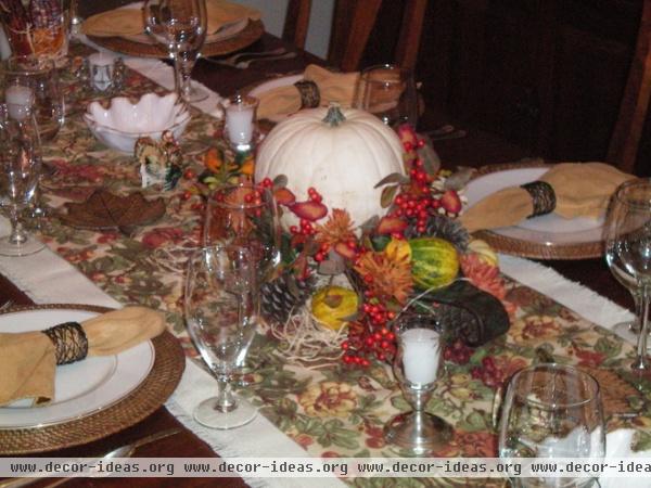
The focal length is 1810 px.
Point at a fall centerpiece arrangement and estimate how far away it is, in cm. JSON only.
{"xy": [364, 238], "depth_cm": 234.3}
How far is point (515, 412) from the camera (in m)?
1.902
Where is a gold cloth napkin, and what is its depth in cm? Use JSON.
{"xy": [566, 189], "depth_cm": 269.7}
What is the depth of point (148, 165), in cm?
282.3
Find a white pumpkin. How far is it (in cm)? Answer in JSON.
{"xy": [332, 158], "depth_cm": 247.4}
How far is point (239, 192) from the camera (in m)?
2.338
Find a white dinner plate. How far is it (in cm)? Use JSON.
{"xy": [536, 225], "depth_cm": 266.4}
